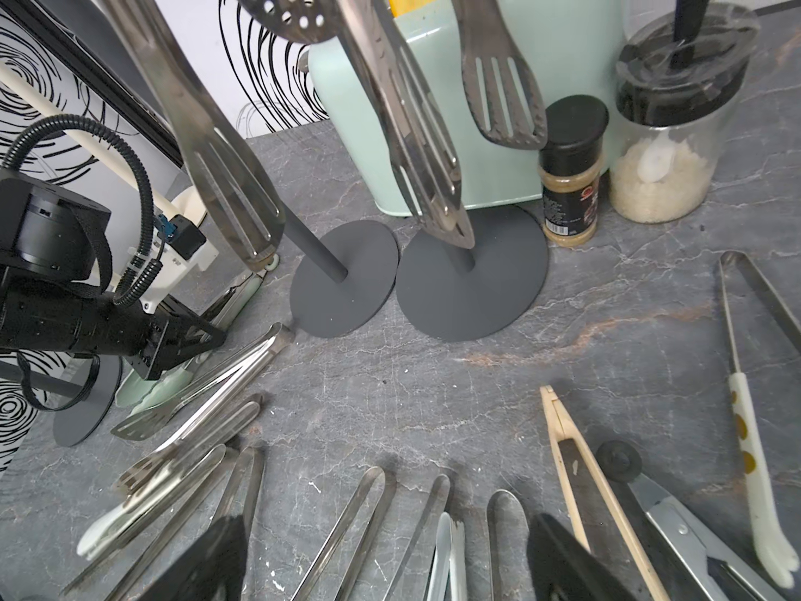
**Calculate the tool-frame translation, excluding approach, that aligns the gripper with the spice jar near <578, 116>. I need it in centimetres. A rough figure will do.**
Right: 12 cm and up: 9 cm.

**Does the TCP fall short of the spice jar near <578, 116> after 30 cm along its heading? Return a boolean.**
False

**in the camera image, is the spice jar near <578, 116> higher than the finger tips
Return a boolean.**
True.

